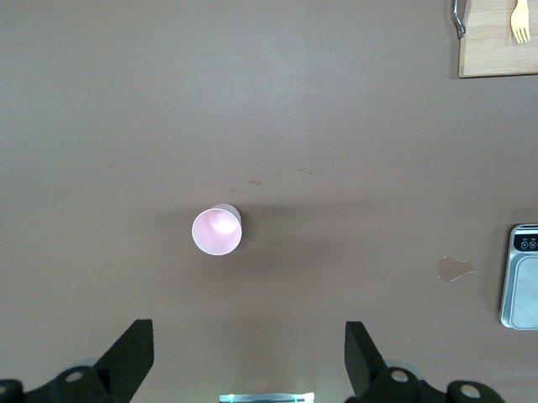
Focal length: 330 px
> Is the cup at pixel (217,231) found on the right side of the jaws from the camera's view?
nope
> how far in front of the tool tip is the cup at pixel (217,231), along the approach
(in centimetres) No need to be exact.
41
